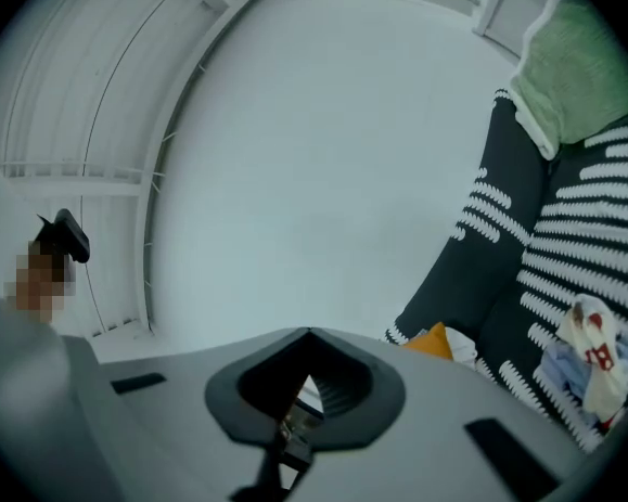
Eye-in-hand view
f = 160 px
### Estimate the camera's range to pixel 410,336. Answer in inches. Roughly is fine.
Depth: 21 in.

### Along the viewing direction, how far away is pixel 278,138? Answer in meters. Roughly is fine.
About 0.66 m from the camera.

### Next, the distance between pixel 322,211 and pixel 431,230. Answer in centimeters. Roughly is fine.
Straight line: 42 cm.

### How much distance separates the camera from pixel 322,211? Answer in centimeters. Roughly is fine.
Roughly 65 cm.

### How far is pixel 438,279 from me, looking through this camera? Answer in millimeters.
Around 509 mm.

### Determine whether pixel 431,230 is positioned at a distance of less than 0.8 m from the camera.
Yep

